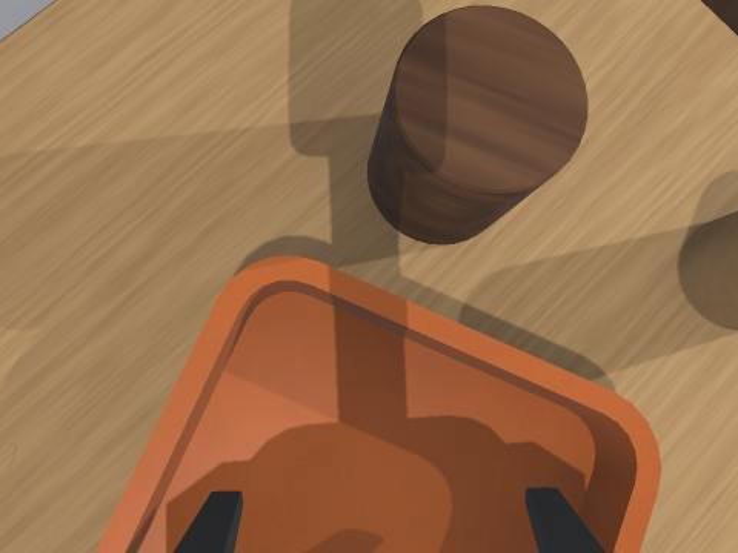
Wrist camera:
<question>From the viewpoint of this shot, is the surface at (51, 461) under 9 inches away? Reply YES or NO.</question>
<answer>YES</answer>
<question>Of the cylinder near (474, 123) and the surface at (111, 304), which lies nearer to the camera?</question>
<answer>cylinder near (474, 123)</answer>
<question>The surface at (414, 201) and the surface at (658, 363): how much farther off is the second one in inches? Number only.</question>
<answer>1.1</answer>
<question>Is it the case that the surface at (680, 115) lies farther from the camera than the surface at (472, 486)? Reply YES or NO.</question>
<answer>YES</answer>
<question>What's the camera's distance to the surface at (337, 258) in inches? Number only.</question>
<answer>6.1</answer>
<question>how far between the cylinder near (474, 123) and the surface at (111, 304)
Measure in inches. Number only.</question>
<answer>3.9</answer>
